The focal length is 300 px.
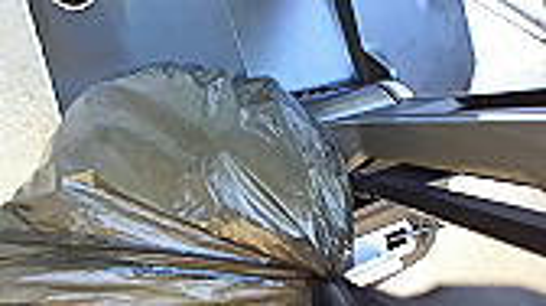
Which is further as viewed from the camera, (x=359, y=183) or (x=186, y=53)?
(x=186, y=53)

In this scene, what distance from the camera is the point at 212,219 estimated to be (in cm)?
12.7

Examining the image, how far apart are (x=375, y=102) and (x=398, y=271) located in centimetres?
27.5

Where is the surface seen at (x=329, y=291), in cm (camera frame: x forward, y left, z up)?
(10.7, -2.1, -5.0)

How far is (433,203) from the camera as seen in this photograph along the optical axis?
0.205m

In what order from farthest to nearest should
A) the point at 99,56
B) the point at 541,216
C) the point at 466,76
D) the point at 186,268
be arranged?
the point at 466,76 → the point at 99,56 → the point at 541,216 → the point at 186,268

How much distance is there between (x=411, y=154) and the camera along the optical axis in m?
0.203

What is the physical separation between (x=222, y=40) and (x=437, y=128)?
0.317 m

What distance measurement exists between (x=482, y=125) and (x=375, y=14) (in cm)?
38.8

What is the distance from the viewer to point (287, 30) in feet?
1.519

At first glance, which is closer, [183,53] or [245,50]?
[183,53]

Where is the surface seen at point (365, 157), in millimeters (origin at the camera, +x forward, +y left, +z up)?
(254, -80, -4)

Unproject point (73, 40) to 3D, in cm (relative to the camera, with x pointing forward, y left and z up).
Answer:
(34.5, 23.4, 13.2)

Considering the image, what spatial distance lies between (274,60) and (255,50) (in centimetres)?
3.3

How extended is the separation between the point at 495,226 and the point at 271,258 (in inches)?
5.27

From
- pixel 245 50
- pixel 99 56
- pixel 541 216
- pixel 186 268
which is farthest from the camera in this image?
pixel 245 50

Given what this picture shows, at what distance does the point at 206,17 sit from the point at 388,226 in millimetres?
417

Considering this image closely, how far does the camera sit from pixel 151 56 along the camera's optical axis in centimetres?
37.4

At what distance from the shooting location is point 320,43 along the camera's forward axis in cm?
47.4

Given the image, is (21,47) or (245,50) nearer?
(245,50)

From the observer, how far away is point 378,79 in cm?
47.0

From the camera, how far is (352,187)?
0.924ft

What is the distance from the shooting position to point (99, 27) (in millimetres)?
353
